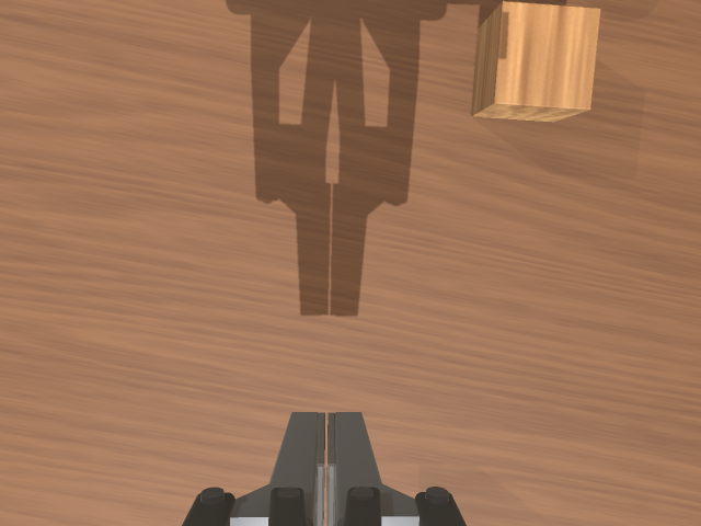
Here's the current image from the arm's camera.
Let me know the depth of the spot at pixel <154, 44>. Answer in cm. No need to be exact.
That's 20cm.

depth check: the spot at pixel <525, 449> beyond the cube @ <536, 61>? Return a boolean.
True

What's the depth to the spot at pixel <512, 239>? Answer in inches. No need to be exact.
Close to 8in.

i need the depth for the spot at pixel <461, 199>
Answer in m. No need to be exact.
That's 0.21m.

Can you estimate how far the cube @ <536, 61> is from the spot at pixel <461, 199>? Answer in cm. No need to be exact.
Roughly 5cm.

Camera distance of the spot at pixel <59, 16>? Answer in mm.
199mm, roughly.

